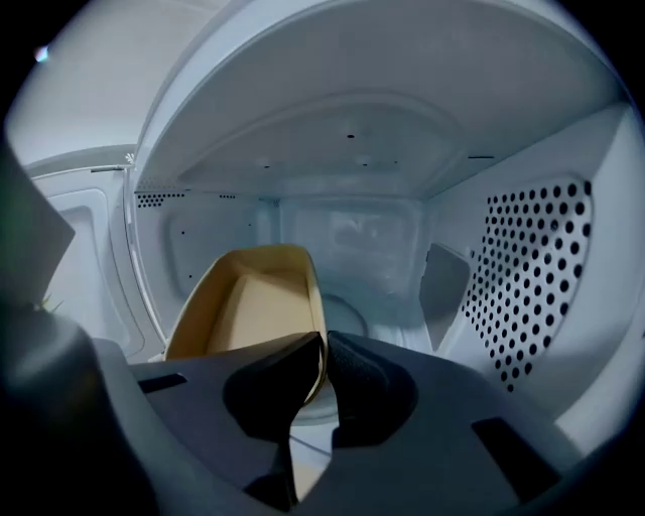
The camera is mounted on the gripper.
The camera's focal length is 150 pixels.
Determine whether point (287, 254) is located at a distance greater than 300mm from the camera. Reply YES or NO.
NO
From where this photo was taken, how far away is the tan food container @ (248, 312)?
155mm
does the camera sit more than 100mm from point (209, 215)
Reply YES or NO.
YES
